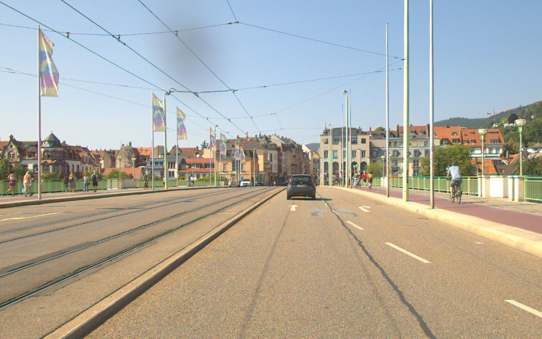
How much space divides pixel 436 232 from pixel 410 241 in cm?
238

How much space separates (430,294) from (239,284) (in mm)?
2597

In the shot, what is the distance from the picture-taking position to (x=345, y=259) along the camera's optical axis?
10363 millimetres

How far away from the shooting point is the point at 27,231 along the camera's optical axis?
1544 centimetres

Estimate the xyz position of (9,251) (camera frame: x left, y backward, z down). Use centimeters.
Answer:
(489, -1112, 147)

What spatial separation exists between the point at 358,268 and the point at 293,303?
8.75 feet

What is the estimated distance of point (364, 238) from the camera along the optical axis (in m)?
13.8

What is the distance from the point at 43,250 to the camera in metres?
11.2

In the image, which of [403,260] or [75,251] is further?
[75,251]

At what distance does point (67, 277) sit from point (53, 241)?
4766mm

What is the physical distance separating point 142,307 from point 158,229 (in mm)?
8736

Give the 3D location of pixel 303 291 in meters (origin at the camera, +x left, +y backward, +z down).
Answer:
(-0.43, -7.67, 1.53)

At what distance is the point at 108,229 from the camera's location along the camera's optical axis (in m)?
15.3

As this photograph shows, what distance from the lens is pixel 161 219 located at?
61.5ft

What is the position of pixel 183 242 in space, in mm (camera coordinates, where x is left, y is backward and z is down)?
(1830, -12287, 1458)

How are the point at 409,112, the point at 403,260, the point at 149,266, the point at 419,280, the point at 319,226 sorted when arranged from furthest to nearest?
the point at 409,112
the point at 319,226
the point at 403,260
the point at 149,266
the point at 419,280

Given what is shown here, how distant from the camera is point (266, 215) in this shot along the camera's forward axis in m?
21.0

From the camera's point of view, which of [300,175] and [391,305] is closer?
[391,305]

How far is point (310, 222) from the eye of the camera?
713 inches

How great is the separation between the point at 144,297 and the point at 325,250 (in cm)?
507

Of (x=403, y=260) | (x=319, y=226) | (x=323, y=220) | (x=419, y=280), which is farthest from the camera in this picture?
(x=323, y=220)

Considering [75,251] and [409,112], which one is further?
[409,112]

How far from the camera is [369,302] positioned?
6961 millimetres
